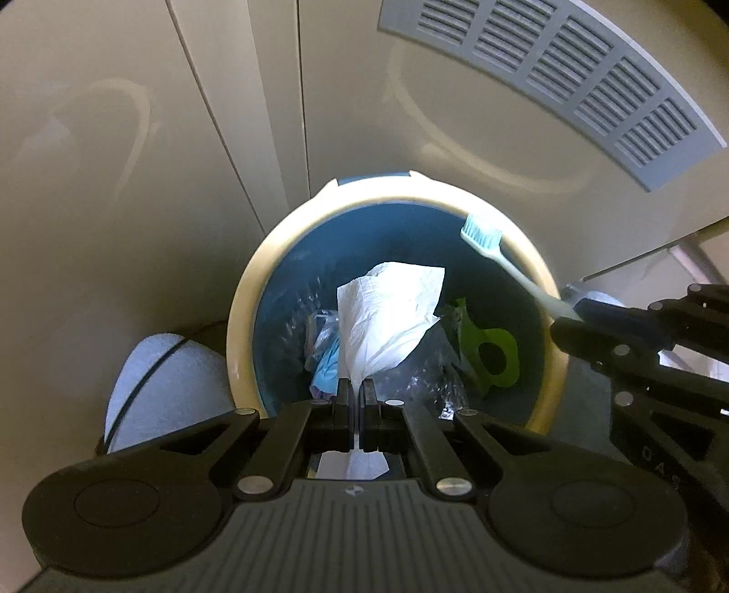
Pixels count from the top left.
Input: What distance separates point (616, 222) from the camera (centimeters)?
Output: about 23.5 centimeters
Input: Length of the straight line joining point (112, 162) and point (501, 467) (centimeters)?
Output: about 23.9 centimeters
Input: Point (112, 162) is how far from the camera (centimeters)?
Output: about 15.4 centimeters
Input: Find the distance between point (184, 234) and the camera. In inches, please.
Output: about 11.1 inches
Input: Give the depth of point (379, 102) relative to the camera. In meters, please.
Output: about 0.255 meters
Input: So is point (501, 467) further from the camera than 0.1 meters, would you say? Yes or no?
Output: no
